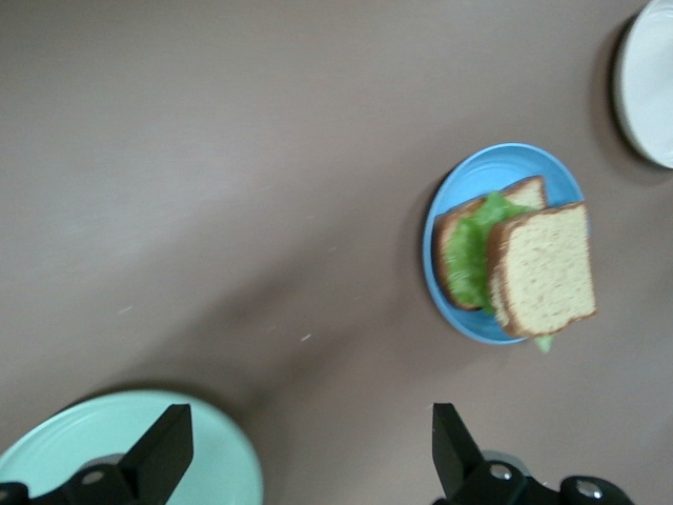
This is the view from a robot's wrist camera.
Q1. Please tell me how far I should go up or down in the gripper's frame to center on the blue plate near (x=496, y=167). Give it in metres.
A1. 0.131 up

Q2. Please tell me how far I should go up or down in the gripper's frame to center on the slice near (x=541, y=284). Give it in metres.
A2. 0.021 up

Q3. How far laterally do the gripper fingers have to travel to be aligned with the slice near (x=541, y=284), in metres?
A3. 0.187 right

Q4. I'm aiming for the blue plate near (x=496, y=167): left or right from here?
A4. right

